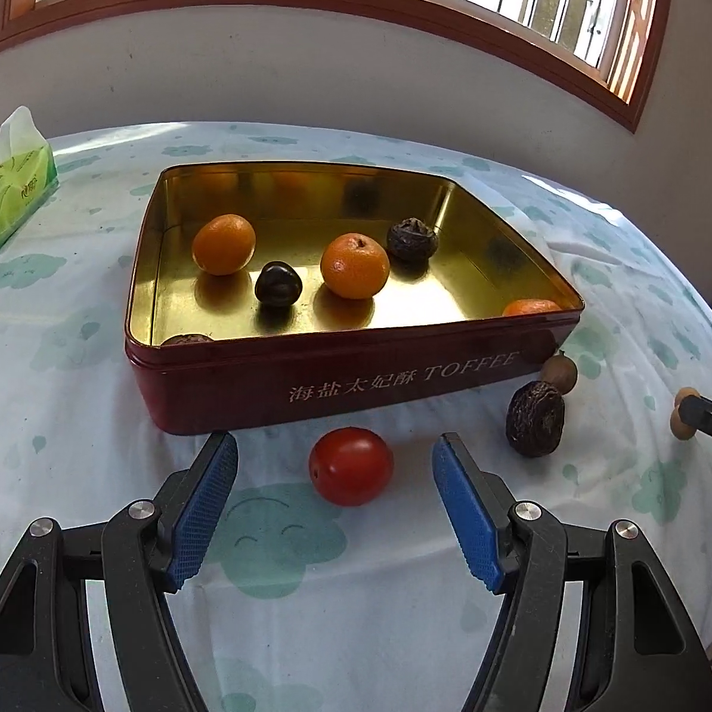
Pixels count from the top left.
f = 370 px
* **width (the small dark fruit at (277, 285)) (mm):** 25
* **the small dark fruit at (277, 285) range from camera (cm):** 18.9
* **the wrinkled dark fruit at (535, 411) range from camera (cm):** 14.8
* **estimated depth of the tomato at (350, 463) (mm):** 100
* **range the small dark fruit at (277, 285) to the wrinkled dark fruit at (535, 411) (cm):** 14.3
